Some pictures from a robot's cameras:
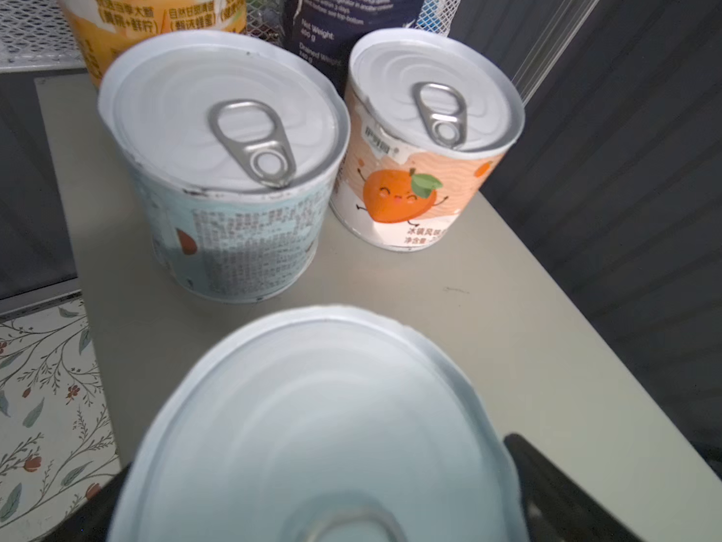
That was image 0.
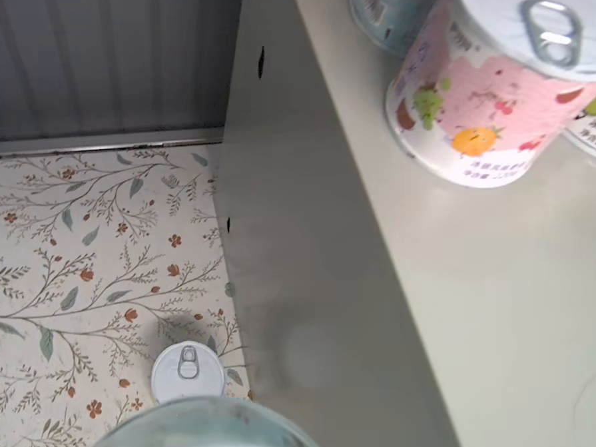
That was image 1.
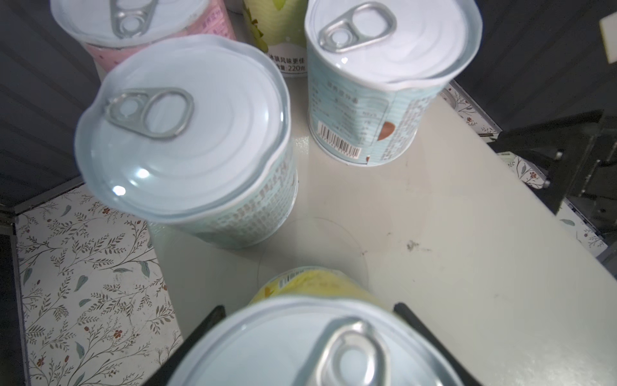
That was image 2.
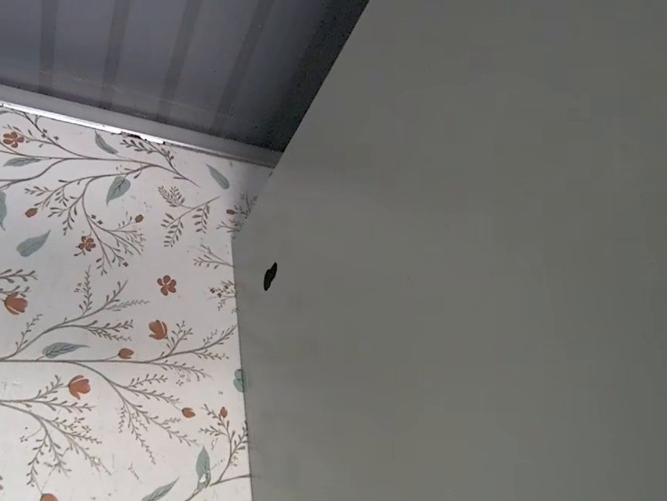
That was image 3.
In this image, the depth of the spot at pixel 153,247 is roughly 0.41 m.
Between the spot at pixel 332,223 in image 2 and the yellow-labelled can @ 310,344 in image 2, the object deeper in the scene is the spot at pixel 332,223 in image 2.
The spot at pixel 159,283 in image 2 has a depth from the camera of 0.45 m.
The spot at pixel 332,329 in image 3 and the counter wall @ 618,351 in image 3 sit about 0.15 m from each other.
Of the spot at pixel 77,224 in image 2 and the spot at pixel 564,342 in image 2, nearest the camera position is the spot at pixel 564,342 in image 2.
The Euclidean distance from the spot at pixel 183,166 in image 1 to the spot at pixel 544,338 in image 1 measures 0.51 m.
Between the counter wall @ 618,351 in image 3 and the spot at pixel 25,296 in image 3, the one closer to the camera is the counter wall @ 618,351 in image 3.
